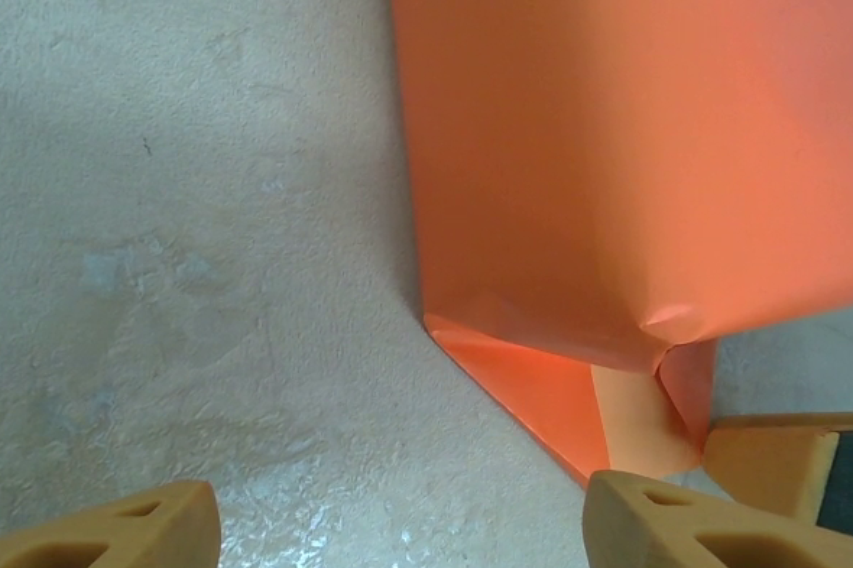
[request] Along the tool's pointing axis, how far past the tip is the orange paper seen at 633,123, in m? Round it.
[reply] About 0.03 meters, forward only.
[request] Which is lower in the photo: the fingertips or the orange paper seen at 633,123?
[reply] The fingertips are lower in the photo.
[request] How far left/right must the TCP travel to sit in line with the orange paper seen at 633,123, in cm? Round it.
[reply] 4 centimeters to the right, approximately.
